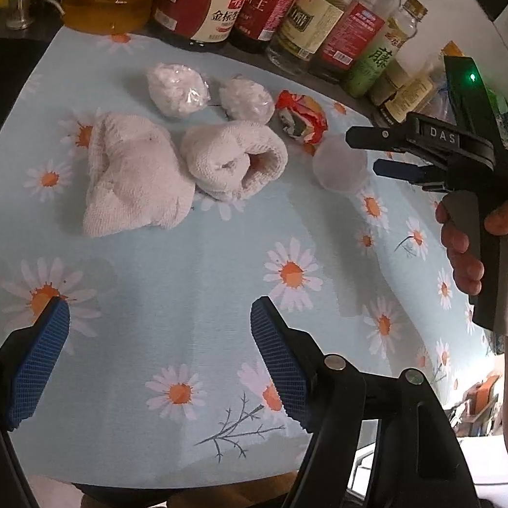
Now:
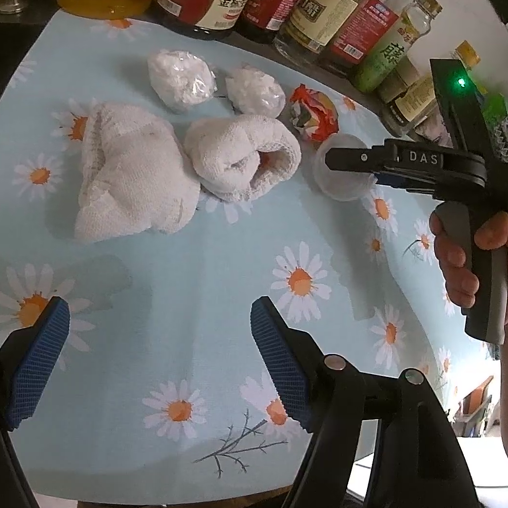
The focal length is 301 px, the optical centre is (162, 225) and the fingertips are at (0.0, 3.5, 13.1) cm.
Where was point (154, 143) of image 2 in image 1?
[153, 148]
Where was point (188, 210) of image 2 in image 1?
[184, 207]
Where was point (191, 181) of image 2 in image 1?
[186, 181]
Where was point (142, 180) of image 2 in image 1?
[143, 180]
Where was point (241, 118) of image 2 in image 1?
[231, 123]
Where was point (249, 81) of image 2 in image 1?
[240, 90]
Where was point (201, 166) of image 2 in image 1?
[195, 167]
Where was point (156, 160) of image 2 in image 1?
[155, 163]
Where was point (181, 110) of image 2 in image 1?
[178, 119]
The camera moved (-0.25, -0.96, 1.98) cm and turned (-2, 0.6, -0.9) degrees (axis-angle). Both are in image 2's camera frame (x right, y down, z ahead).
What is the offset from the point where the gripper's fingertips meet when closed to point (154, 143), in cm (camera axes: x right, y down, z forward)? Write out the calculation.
In image 1: (153, 148)
Lens distortion: small
Without the rotation = (153, 148) rotated by (2, -0.6, 0.9) degrees = (151, 137)
Disparity in y = 137 − 143 = -6 px, too small to triangulate
Estimated depth ≈ 16.4 cm
Right of the camera = (x − centre x) × depth / focal length = (154 − 162) × 16.4 / 301 = -0.4 cm
Down from the camera = (y − centre y) × depth / focal length = (143 − 225) × 16.4 / 301 = -4.5 cm
Offset = (right, down, depth) − fingertips = (-0.4, -4.5, 16.4) − (0.0, 3.5, 13.1) = (-0.4, -8.0, 3.3) cm
Is that point where the fingertips would close? no
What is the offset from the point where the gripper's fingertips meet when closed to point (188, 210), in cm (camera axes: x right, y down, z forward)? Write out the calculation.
In image 1: (184, 207)
Lens distortion: small
Without the rotation = (184, 207) rotated by (2, -0.6, 0.9) degrees = (181, 197)
Disparity in y = 197 − 210 = -13 px
Pixels from centre = 197 − 225 = -28 px
Depth = (focal length × move down − pixels from centre × move ahead) / disparity = (301 × (-0.96) − (-28) × 1.98) / (-13) = (-288.96 − (-55.44)) / (-13) = -233.52 / (-13) = 18.0 cm
Right of the camera = (x − centre x) × depth / focal length = (188 − 162) × 18.0 / 301 = 1.6 cm
Down from the camera = (y − centre y) × depth / focal length = (210 − 225) × 18.0 / 301 = -0.9 cm
Offset = (right, down, depth) − fingertips = (1.6, -0.9, 18.0) − (0.0, 3.5, 13.1) = (1.6, -4.4, 4.9) cm
Is that point where the fingertips would close? no
